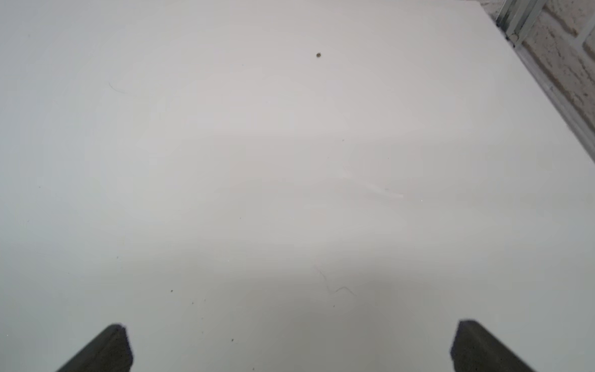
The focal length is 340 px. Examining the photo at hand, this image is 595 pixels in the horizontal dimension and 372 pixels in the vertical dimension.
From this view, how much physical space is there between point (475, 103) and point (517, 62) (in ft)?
0.348

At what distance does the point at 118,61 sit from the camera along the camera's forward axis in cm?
31.0

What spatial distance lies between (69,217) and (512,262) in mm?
274

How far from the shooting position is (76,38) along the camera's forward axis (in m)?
0.330

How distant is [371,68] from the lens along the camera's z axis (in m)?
0.327

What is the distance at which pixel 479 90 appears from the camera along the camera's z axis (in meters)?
0.321

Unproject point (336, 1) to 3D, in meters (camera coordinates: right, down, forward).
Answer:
(0.049, -0.219, 0.412)

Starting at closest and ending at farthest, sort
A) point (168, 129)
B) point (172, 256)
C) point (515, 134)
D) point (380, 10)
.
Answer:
point (172, 256), point (168, 129), point (515, 134), point (380, 10)

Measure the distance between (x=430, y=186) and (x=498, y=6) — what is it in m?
0.335

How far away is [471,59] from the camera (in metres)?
0.354

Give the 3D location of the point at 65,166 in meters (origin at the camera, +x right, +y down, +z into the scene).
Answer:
(-0.160, -0.014, 0.234)

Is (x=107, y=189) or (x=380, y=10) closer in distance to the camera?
(x=107, y=189)

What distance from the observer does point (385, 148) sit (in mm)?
263

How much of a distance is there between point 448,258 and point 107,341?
187 mm

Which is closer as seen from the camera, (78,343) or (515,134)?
(78,343)

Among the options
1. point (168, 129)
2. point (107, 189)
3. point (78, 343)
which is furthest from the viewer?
point (168, 129)

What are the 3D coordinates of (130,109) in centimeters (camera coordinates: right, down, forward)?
(-13.6, -5.9, 27.1)

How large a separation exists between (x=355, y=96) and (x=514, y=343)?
198 millimetres

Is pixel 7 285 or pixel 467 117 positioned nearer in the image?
pixel 7 285

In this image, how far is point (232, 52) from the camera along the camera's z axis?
33.2 centimetres

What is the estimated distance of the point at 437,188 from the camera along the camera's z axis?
0.798 ft

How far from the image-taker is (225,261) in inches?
7.95

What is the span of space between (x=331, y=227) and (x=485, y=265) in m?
0.096
